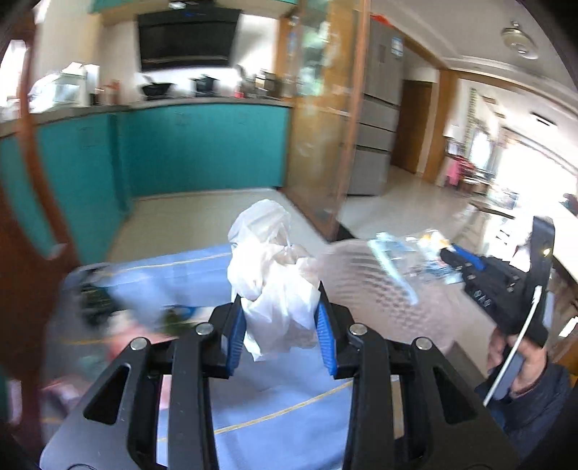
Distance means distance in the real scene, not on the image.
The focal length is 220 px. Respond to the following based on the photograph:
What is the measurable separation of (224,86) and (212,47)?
42.5cm

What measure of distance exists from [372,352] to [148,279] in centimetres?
39.8

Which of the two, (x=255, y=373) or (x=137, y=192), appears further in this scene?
(x=137, y=192)

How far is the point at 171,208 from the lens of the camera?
4.978 feet

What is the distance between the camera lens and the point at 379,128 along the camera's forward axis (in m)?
1.79

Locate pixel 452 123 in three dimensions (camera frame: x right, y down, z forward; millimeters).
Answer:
(3295, -2080, 2899)

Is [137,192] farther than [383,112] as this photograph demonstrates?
No

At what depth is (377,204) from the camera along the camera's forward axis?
2.03 meters

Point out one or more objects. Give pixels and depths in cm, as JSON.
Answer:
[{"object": "crumpled white plastic bag", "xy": [269, 268], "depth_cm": 11.3}, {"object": "blue tablecloth", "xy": [275, 409], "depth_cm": 19.5}]

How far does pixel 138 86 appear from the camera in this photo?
1.42 meters

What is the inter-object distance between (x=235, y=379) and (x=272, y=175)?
1.80m

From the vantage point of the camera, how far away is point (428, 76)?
2810mm

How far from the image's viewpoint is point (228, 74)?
1.66 meters

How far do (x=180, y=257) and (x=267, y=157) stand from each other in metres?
1.53

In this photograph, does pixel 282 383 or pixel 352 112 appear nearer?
pixel 282 383

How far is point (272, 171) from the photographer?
187.5 cm

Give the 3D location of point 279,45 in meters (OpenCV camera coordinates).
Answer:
(-0.012, -1.892, 1.659)

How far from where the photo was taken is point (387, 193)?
2.40 meters
